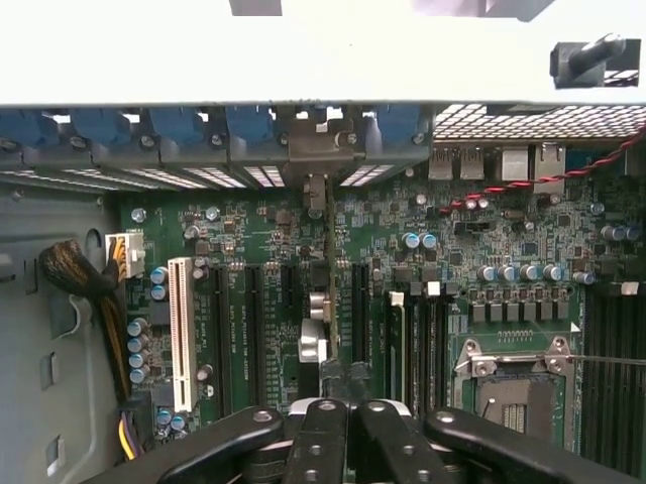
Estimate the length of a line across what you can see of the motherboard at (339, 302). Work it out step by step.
Physical span ≈ 27.6 cm
Edges: (126, 298), (585, 308)
Span in pixels = √((585 − 126)² + (308 − 298)²) = 459 px
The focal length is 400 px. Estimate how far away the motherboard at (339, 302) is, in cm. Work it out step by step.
Depth = focal length × physical span / span in pixels = 400 × 27.6 / 459 = 24.1 cm
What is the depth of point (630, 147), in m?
0.210
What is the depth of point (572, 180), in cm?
23.7
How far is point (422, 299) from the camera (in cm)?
23.1
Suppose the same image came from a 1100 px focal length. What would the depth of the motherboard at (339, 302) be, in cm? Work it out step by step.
Depth = focal length × physical span / span in pixels = 1100 × 27.6 / 459 = 66.1 cm
